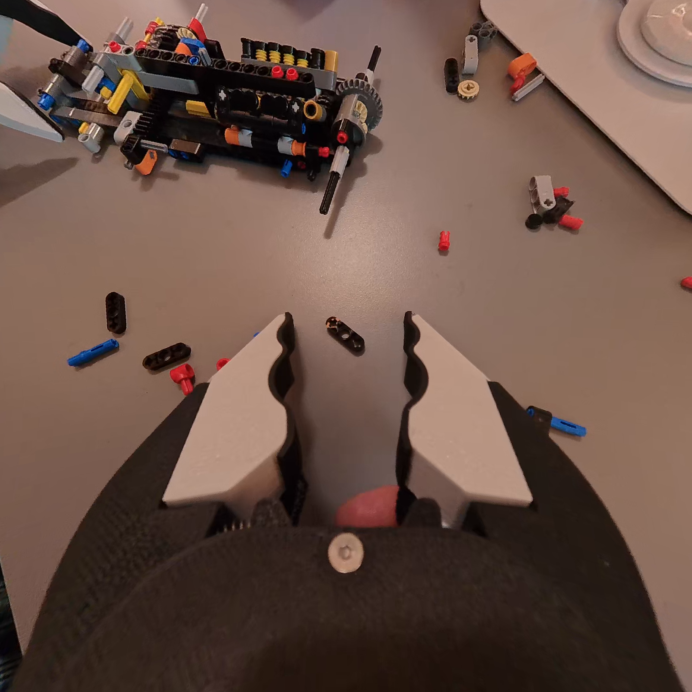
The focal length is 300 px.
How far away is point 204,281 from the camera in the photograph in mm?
169

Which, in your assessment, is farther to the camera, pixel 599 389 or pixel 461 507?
pixel 599 389

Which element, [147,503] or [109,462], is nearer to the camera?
[147,503]

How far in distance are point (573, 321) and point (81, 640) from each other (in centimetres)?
19.2

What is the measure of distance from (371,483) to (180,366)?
0.355 ft

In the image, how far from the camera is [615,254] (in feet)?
0.508

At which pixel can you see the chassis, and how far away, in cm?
(224,95), 15.6 cm

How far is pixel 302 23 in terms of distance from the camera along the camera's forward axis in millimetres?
213

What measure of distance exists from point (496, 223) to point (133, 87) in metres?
0.233

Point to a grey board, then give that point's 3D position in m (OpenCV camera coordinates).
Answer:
(572, 84), at (0.137, -0.158, 0.180)

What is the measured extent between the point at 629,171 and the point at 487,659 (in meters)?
0.235

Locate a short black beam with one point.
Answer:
[345,335]

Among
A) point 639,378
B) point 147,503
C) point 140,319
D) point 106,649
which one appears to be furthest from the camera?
point 140,319

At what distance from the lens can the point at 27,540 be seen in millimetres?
141

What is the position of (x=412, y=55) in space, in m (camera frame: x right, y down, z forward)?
(0.044, -0.193, 0.199)

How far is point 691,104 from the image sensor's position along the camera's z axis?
170 mm

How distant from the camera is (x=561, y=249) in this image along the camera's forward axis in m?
0.158

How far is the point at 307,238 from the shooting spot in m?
0.171

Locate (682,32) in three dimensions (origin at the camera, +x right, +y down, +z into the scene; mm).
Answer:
(196, -182, 172)

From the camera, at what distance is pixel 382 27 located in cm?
20.7
